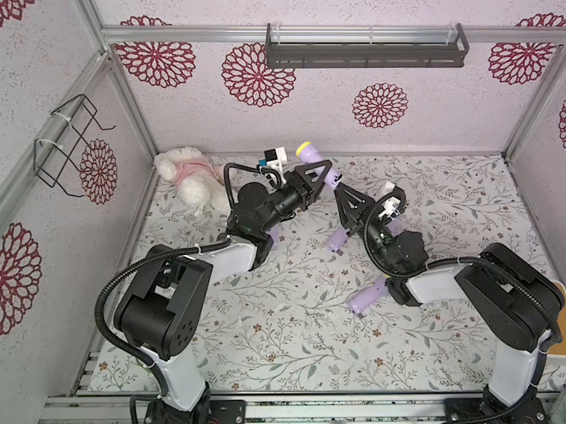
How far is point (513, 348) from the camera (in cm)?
52.4
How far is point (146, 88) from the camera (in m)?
1.073
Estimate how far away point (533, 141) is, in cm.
117.4
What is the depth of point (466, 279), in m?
0.530
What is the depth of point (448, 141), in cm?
125.5
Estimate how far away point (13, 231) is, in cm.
69.6
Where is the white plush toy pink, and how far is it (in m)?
(201, 182), 0.933 m
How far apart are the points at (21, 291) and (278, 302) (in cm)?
51.8
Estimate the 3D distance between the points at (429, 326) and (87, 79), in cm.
99.8
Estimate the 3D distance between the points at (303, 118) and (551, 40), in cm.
70.0
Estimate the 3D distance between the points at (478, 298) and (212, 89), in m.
0.886
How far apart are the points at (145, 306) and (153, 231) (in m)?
0.607
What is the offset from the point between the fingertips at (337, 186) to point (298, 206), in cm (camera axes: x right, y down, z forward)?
-8.4, 4.1, -3.2
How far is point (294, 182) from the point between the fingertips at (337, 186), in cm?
10.7
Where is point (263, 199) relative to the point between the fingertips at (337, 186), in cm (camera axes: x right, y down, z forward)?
-14.2, 2.4, -12.4
